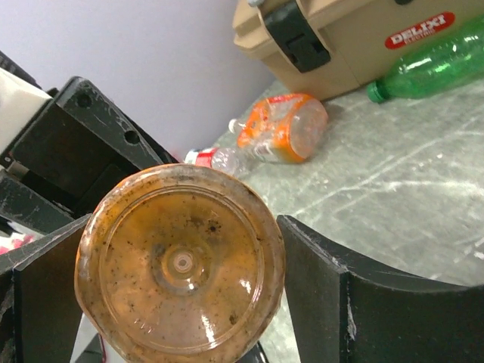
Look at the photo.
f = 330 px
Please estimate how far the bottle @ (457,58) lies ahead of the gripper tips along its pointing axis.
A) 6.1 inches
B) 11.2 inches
B) 11.2 inches
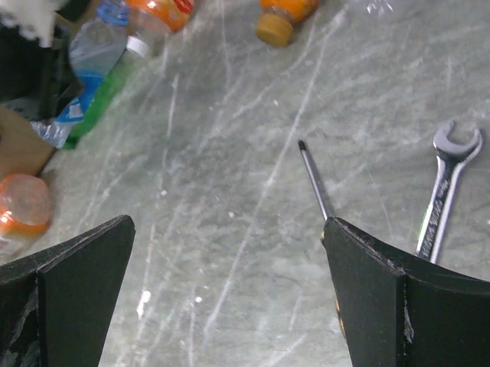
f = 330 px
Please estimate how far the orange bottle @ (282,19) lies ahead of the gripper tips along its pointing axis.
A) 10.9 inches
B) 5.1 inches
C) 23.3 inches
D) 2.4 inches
A) 10.9 inches
